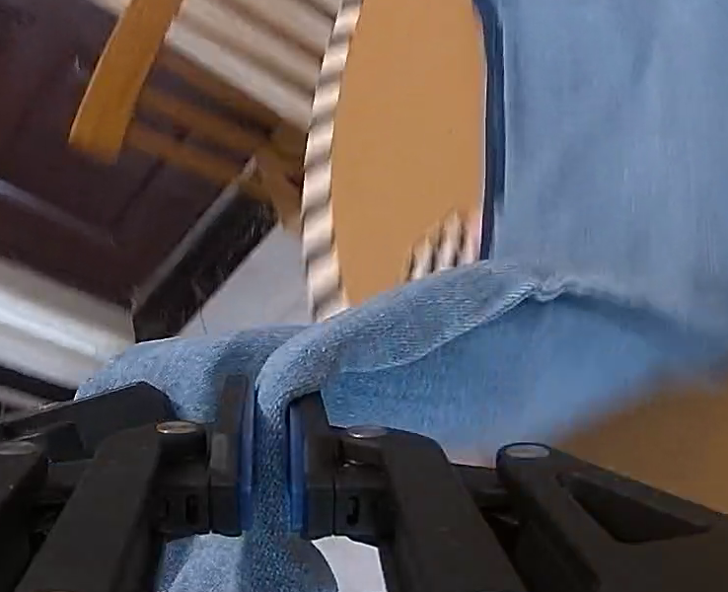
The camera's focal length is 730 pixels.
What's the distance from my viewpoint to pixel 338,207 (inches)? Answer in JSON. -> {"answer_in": 23.7}
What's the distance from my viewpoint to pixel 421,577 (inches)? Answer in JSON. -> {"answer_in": 2.6}
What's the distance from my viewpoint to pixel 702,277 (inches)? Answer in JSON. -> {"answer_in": 14.0}
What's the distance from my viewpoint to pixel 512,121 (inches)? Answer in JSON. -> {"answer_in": 18.8}
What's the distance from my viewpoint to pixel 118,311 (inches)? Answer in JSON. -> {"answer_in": 91.6}
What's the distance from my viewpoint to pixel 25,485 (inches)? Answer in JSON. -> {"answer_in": 3.1}
